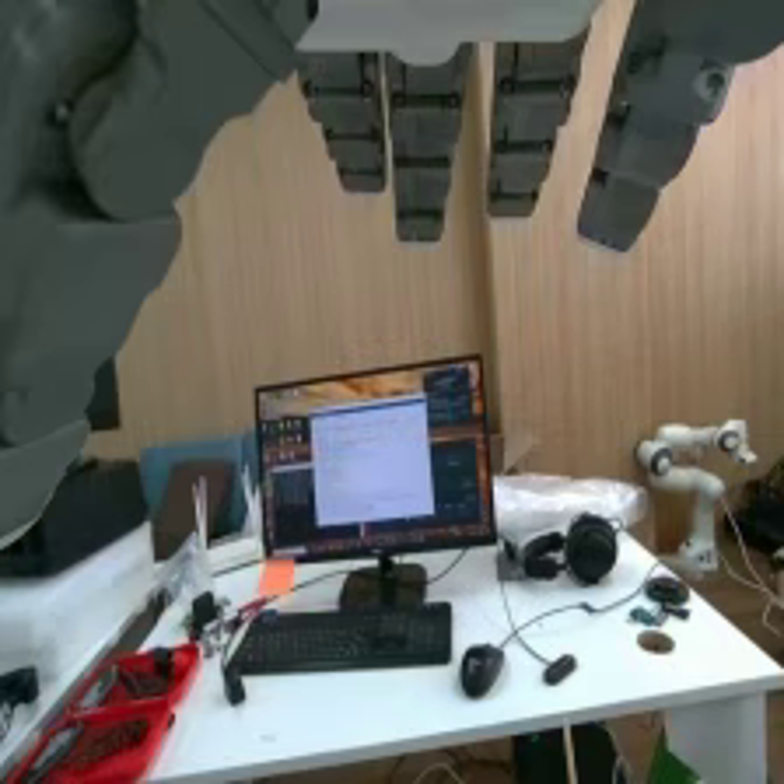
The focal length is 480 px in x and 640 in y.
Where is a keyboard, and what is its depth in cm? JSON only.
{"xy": [274, 642], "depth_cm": 97.6}
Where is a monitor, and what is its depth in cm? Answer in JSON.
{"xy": [397, 460], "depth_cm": 108.3}
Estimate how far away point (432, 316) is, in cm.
266.0
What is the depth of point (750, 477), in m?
2.662
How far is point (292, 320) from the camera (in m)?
2.645
